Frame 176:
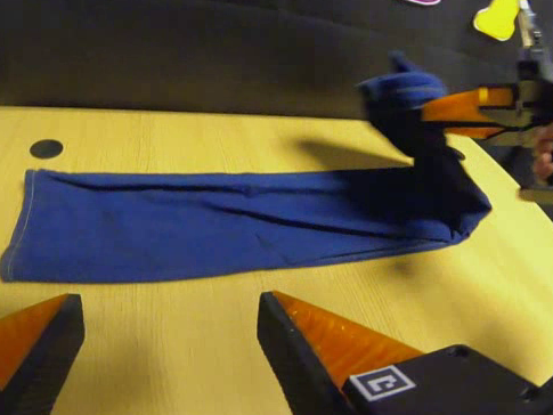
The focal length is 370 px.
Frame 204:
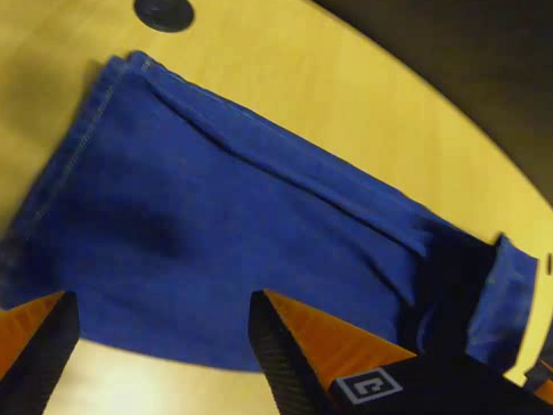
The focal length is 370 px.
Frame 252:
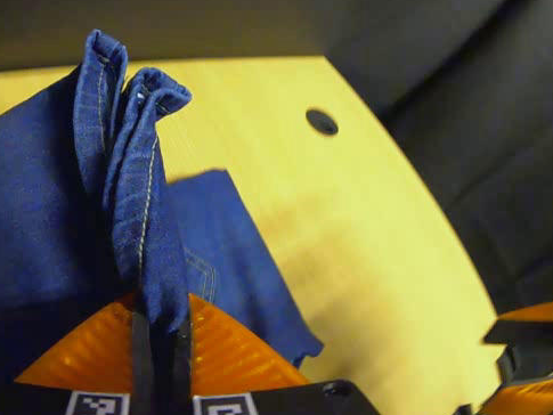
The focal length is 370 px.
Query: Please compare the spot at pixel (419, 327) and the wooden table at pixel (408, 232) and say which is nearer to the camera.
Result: the spot at pixel (419, 327)
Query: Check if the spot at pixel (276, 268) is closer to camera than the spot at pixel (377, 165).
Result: yes
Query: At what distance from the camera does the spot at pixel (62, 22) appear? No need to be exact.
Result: 22 cm
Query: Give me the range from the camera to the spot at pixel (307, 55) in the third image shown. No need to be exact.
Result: 54 cm
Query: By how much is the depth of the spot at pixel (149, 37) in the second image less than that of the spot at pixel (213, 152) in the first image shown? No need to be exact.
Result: 35 cm
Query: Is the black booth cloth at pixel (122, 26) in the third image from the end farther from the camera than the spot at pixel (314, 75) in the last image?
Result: no
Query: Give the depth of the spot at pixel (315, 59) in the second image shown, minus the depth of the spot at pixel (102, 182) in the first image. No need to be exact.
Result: -14 cm
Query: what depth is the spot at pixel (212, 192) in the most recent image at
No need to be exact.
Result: 32 cm
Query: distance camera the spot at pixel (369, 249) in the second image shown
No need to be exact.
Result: 31 cm
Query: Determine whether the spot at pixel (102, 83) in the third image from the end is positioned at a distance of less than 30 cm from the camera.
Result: no
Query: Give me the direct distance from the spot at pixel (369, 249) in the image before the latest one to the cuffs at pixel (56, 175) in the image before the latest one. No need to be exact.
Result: 25 cm
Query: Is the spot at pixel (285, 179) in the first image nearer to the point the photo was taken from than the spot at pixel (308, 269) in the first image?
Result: no
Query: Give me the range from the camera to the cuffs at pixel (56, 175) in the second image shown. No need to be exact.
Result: 19 cm
